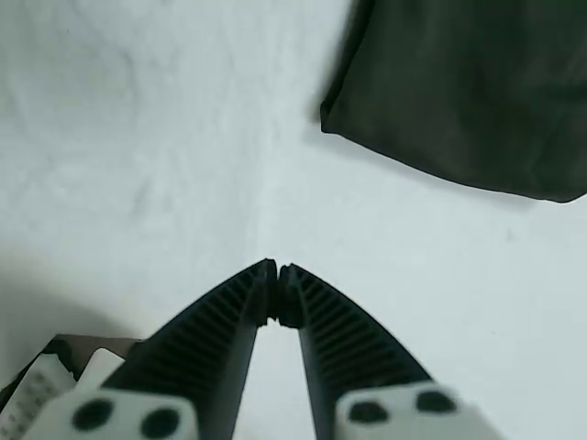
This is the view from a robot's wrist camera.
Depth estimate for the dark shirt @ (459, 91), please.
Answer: 9.3 inches.
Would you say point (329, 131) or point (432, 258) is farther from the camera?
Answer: Point (432, 258).
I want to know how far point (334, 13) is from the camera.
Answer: 9.1 inches.
